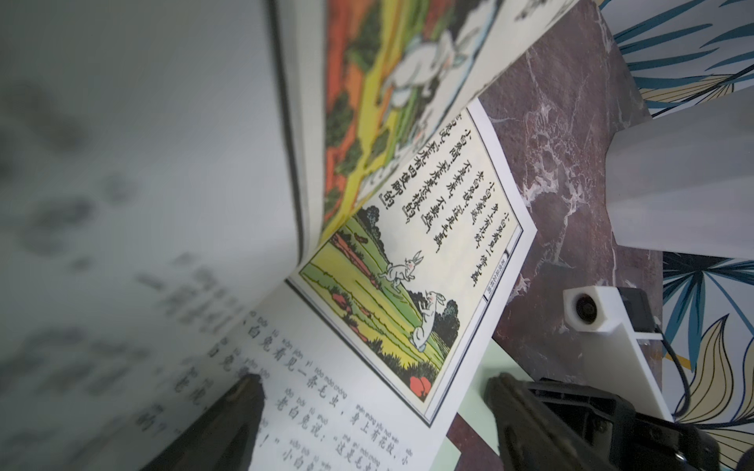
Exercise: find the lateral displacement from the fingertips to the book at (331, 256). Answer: Close to 21 mm left.
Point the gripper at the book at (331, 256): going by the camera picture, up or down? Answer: It's up.
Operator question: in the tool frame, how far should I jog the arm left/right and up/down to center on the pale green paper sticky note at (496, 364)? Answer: It's 90 mm right and 84 mm down in the gripper's frame.
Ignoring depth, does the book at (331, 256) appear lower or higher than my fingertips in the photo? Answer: The book at (331, 256) is higher in the photo.
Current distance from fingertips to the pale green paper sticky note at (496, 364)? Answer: Distance is 144 mm.
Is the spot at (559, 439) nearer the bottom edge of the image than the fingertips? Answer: Yes.
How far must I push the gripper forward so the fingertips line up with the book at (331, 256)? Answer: I'd say 44 mm.
